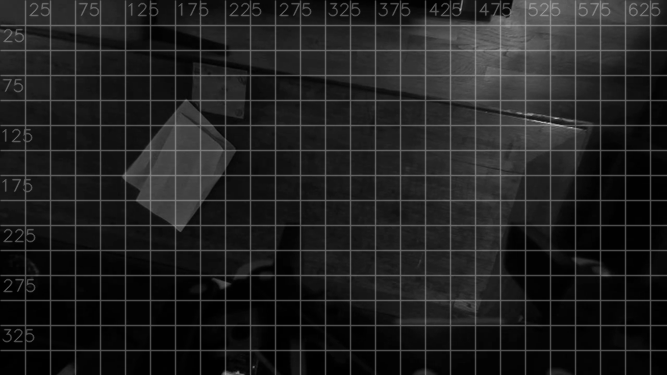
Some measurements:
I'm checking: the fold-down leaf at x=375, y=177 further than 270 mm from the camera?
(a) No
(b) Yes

(b) Yes

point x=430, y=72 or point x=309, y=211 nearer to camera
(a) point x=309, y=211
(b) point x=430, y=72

(a) point x=309, y=211

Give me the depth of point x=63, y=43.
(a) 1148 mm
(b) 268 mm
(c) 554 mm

(c) 554 mm

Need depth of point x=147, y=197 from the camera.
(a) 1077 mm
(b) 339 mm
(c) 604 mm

(c) 604 mm

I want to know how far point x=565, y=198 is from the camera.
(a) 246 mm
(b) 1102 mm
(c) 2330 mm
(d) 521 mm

(d) 521 mm

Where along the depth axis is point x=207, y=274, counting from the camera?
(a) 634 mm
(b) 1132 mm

(a) 634 mm

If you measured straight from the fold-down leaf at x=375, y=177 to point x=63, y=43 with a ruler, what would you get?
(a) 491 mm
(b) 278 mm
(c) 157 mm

(a) 491 mm

